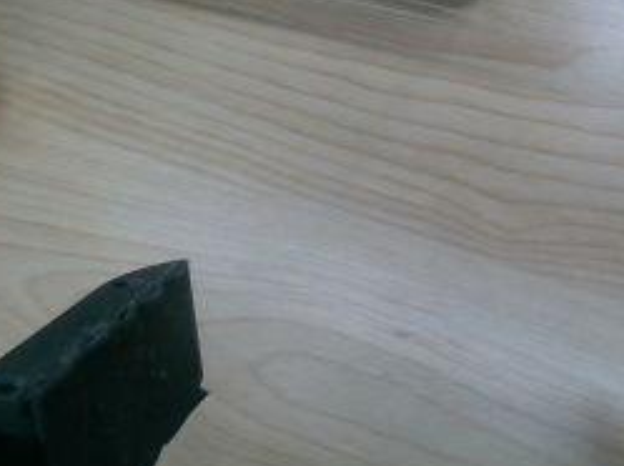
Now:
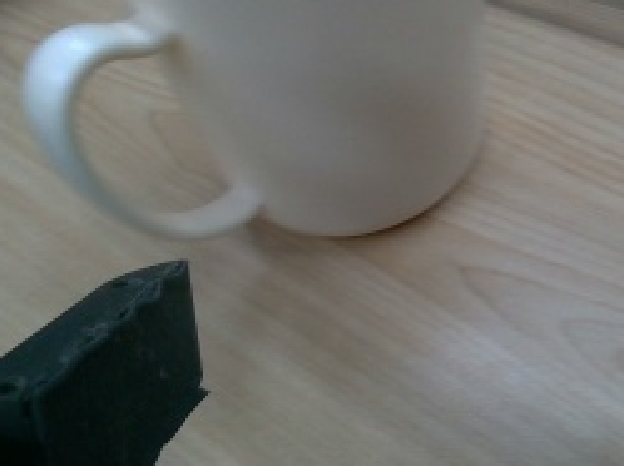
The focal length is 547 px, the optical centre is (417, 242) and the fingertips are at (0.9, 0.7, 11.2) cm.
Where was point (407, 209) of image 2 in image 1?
out of view
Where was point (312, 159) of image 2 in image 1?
out of view
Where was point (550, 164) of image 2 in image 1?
[60, 126]
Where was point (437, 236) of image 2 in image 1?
out of view
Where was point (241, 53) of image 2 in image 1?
out of view
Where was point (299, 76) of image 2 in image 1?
out of view
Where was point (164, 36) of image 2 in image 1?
out of view
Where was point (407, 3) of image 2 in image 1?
out of view
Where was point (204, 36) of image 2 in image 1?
out of view
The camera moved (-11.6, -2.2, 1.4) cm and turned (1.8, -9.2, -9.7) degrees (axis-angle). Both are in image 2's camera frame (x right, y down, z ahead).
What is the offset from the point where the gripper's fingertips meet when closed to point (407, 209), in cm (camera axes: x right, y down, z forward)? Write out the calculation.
Match in image 1: out of view, so can't triangulate
Depth by eye ≈ 15.4 cm
Right of the camera = (x − centre x) × depth / focal length = (407 − 417) × 15.4 / 547 = -0.3 cm
Down from the camera = (y − centre y) × depth / focal length = (209 − 242) × 15.4 / 547 = -0.9 cm
Offset = (right, down, depth) − fingertips = (-0.3, -0.9, 15.4) − (0.9, 0.7, 11.2) = (-1.2, -1.6, 4.2) cm
Is that point where the fingertips would close? no
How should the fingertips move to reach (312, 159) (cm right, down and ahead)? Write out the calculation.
Match in image 1: out of view, so can't triangulate
Depth by eye ≈ 13.0 cm
Right of the camera = (x − centre x) × depth / focal length = (312 − 417) × 13.0 / 547 = -2.5 cm
Down from the camera = (y − centre y) × depth / focal length = (159 − 242) × 13.0 / 547 = -2.0 cm
Offset = (right, down, depth) − fingertips = (-2.5, -2.0, 13.0) − (0.9, 0.7, 11.2) = (-3.4, -2.7, 1.8) cm
Is that point where the fingertips would close? no
